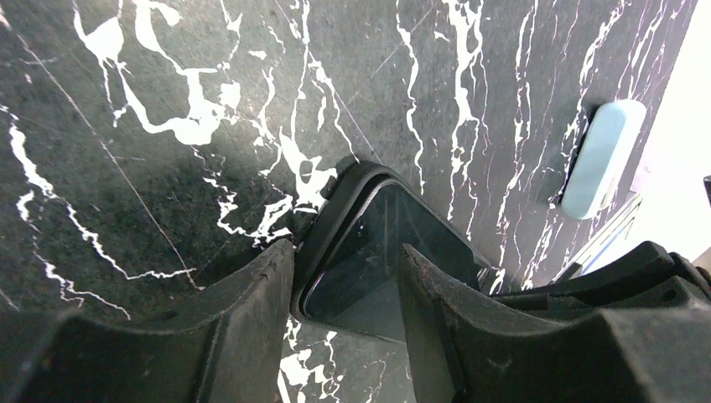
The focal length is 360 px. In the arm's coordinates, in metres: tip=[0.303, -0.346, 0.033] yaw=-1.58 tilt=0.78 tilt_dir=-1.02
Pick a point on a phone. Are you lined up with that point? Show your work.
Phone: at (376, 217)
Going straight down, the gripper lands at: (339, 245)
Gap right in the image ~ 0.021 m
Gap up in the image ~ 0.005 m
Image right, in the arm's axes = (cos(yaw), sin(yaw)) = (cos(-1.58), sin(-1.58)) = (-0.009, -1.000)
Image up, in the arm's axes = (-sin(yaw), cos(yaw)) = (1.000, -0.009)
Move = gap right * image right + gap up * image up = 0.021 * (-0.009, -1.000) + 0.005 * (1.000, -0.009) = (0.005, -0.021) m
Goal = tip + move = (0.303, -0.346) + (0.005, -0.021) = (0.308, -0.367) m
Distance to move = sqrt(0.005**2 + (-0.021)**2) = 0.022 m
Lined up (within 0.02 m)? 0.022 >= 0.02, so no
